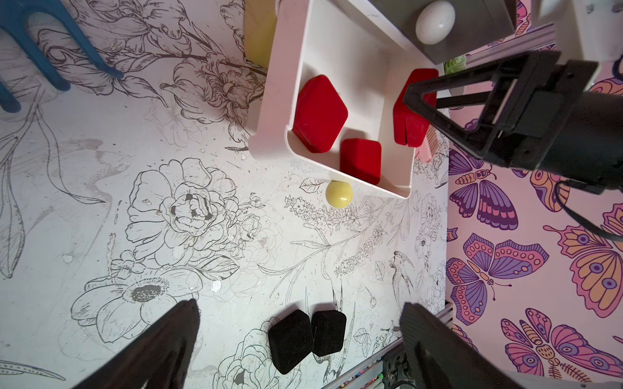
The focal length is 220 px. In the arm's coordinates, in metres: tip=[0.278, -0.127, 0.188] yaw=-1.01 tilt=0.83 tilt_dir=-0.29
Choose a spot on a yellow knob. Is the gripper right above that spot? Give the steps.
Yellow knob: pixel (338, 192)
Where the gripper would land: (195, 247)
Gap right in the image ≈ 0.110 m
Gap up in the image ≈ 0.053 m
Image right, in the arm's axes = (cos(yaw), sin(yaw)) = (cos(-1.01), sin(-1.01)) = (0.532, -0.847)
Image up, in the arm's axes = (-sin(yaw), cos(yaw)) = (0.847, 0.532)
Move = gap right × image right + gap up × image up = 0.110 × (0.532, -0.847) + 0.053 × (0.847, 0.532) = (0.103, -0.065) m
Goal = tip + move = (0.278, -0.127) + (0.103, -0.065) = (0.381, -0.192) m
Length of the move = √(0.103² + (-0.065)²) = 0.122 m
Lined up (within 0.02 m)? 0.122 ≥ 0.02, so no
